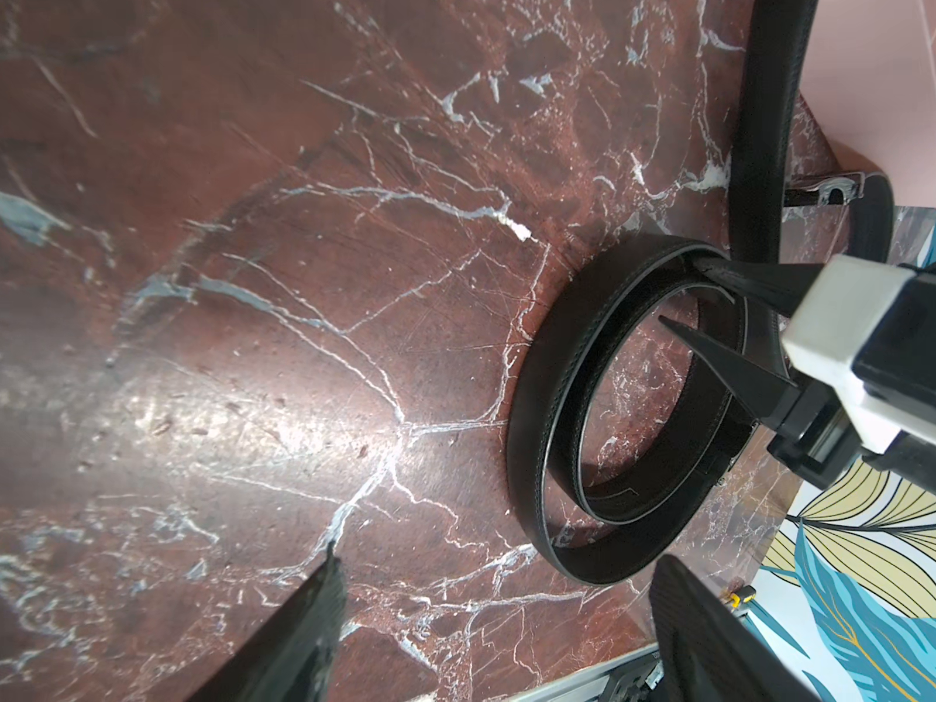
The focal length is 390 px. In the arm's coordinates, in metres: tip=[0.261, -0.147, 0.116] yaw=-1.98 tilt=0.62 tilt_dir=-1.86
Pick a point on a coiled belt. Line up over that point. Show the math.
Coiled belt: at (534, 426)
Going straight down, the gripper lands at: (365, 396)
Gap right in the picture ≈ 0.075 m
Gap up in the picture ≈ -0.030 m
Picture right, in the arm's axes = (cos(yaw), sin(yaw)) = (cos(-1.98), sin(-1.98)) = (-0.398, -0.917)
Picture up, in the arm's axes = (-sin(yaw), cos(yaw)) = (0.917, -0.398)
Move = gap right × picture right + gap up × picture up = 0.075 × (-0.398, -0.917) + (-0.030) × (0.917, -0.398) = (-0.057, -0.057) m
Goal = tip + move = (0.261, -0.147) + (-0.057, -0.057) = (0.204, -0.204) m
Length of the move = √((-0.057)² + (-0.057)²) = 0.081 m
Already lined up (within 0.02 m)? 0.081 ≥ 0.02, so no
